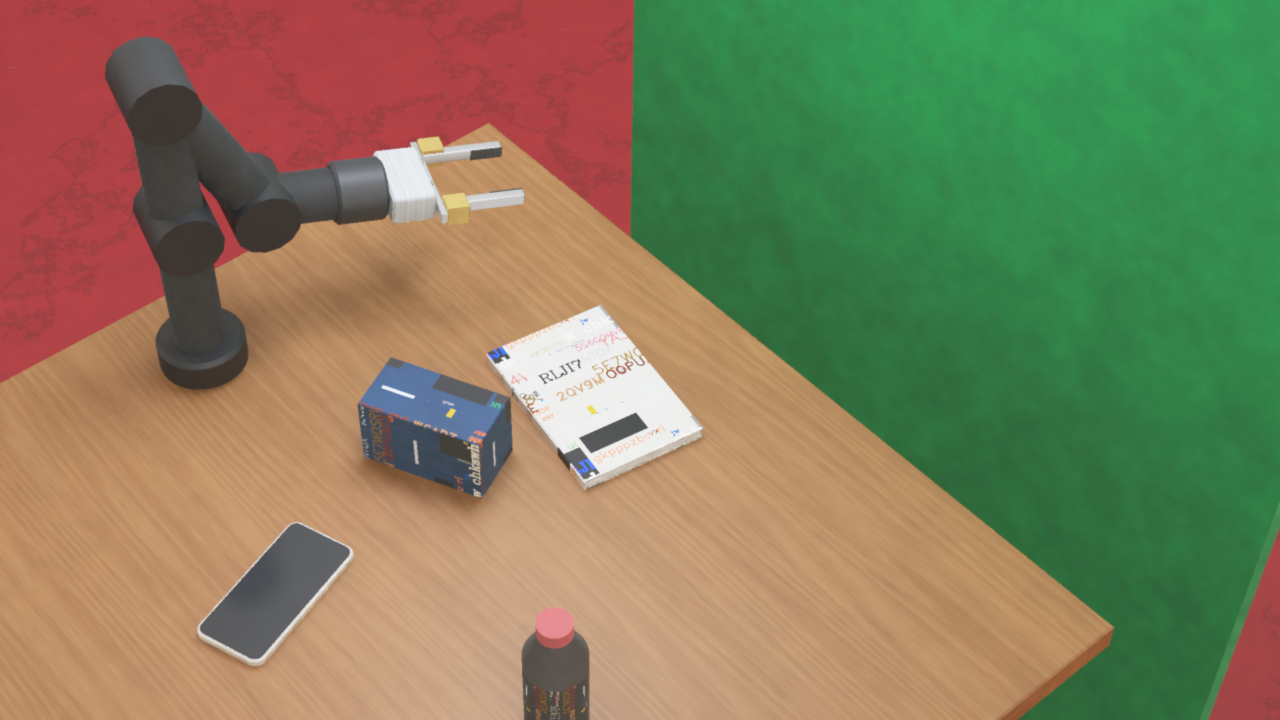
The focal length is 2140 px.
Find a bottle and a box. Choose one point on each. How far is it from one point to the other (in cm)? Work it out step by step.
Bottle: pixel (555, 669), depth ≈ 167.0 cm
Box: pixel (436, 427), depth ≈ 187.9 cm
Gap across the image ≈ 21.4 cm
Depth gap = 187.9 - 167.0 = 20.9 cm
Distance = sqrt(gap across the image^2 + depth gap^2) = sqrt(21.4^2 + 20.9^2) = 29.9 cm
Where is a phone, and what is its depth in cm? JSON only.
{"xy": [275, 594], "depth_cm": 183.3}
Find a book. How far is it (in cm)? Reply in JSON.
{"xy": [593, 397], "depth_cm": 198.9}
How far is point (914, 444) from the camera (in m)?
2.333
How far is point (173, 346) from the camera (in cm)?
199.4
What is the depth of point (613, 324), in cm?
205.4
